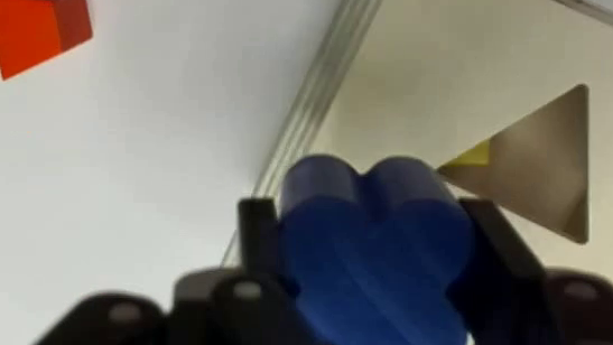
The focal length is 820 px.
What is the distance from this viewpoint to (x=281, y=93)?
38.6 cm

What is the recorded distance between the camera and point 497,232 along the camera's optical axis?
0.15 metres

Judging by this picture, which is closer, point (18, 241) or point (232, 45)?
point (232, 45)

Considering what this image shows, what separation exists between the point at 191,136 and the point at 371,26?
0.18 m

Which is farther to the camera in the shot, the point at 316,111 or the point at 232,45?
the point at 232,45

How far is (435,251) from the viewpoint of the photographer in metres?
0.16

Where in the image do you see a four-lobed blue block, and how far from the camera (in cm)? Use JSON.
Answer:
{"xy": [374, 281], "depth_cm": 15.8}

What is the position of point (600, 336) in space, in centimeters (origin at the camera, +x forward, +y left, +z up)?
(11.9, -4.0, -2.3)

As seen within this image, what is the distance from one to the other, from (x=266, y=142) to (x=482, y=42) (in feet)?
0.56

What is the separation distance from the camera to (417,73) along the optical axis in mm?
243

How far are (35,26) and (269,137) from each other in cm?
12.0

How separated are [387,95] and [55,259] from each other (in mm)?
251

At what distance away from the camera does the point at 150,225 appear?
416 millimetres

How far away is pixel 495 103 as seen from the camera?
244 millimetres

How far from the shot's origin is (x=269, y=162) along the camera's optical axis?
0.811 feet

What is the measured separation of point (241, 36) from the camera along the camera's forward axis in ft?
1.24

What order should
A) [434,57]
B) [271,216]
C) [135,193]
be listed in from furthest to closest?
[135,193]
[434,57]
[271,216]

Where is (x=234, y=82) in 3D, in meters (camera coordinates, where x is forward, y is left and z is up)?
(0.386, 0.034, 0.043)
